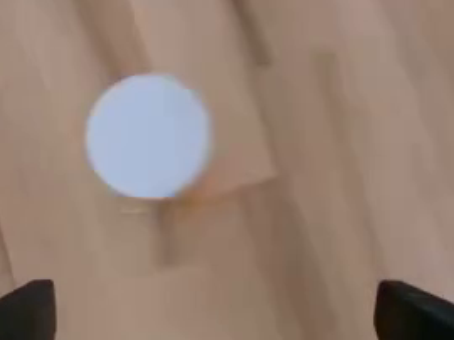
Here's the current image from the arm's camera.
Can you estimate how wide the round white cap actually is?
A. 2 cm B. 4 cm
B
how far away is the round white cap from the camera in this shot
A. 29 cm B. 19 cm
B
